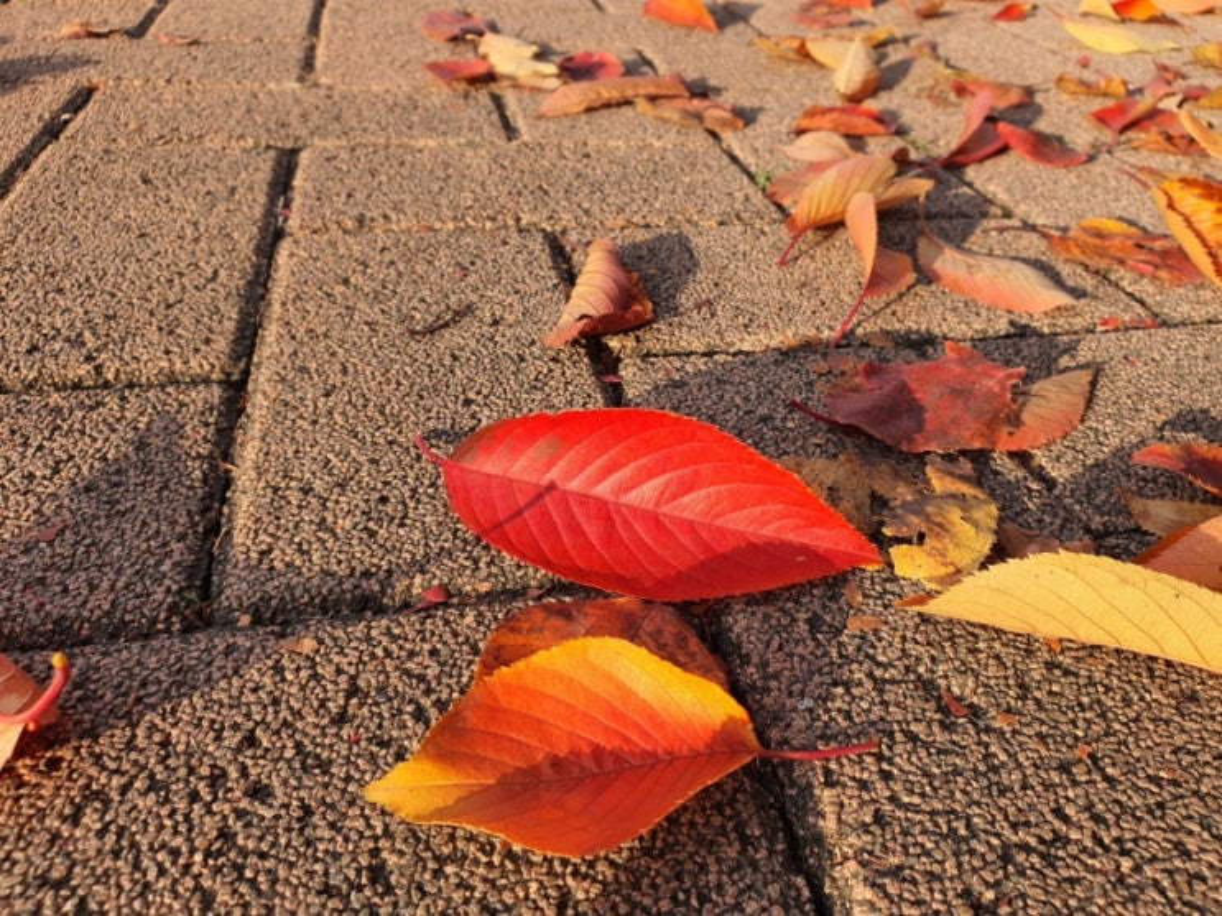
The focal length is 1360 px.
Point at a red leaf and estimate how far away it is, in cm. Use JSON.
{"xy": [645, 507], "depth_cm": 31.5}
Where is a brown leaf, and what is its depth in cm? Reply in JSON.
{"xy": [949, 403], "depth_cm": 37.2}
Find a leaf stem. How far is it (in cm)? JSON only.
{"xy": [821, 752], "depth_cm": 28.4}
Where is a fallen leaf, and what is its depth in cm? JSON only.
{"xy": [578, 750], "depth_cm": 27.1}
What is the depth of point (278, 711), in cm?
29.0
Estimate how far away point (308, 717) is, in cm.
28.9
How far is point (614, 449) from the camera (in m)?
0.319
